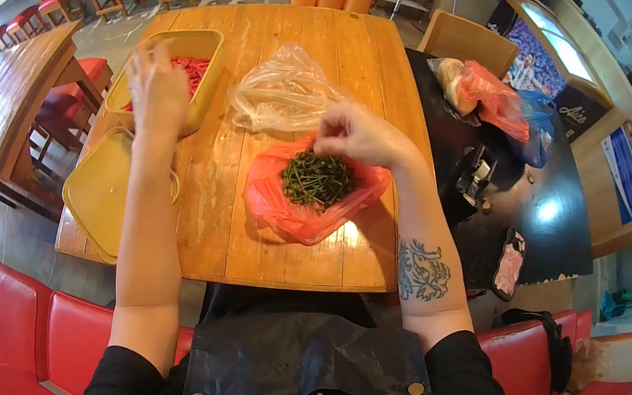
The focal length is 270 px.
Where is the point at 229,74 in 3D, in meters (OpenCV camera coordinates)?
(-0.145, -0.214, 0.423)

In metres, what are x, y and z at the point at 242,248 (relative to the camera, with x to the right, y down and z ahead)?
(-0.091, 0.065, 0.330)

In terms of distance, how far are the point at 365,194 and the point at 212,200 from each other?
8.03 inches

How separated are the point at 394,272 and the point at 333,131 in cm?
19.8

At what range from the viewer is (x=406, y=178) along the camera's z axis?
0.281 meters

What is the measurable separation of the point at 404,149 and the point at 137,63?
0.987 feet

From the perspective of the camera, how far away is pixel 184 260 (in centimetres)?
31.1

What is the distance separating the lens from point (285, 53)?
1.265 ft

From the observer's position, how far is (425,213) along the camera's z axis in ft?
0.916

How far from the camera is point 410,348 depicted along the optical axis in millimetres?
245

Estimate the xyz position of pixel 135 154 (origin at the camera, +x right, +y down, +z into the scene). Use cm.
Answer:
(-18.7, -4.6, 23.7)

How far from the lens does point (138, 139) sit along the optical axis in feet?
0.774

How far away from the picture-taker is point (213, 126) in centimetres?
38.6

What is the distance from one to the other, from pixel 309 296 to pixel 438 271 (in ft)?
0.803

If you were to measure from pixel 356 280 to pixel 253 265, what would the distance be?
0.132m

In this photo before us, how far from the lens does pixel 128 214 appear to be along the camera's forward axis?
0.789 ft

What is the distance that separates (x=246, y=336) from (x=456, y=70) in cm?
65.1

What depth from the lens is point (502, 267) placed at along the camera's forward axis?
44.2 centimetres
